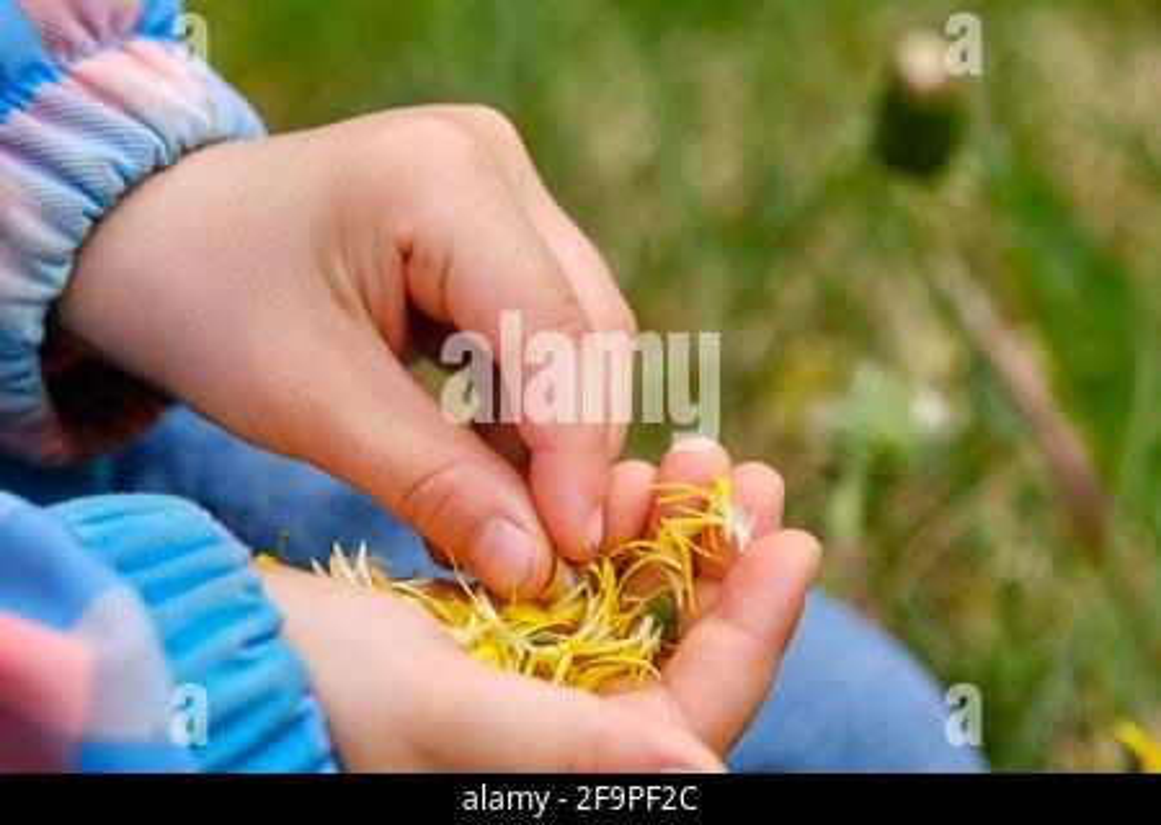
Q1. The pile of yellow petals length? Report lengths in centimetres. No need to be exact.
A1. 8

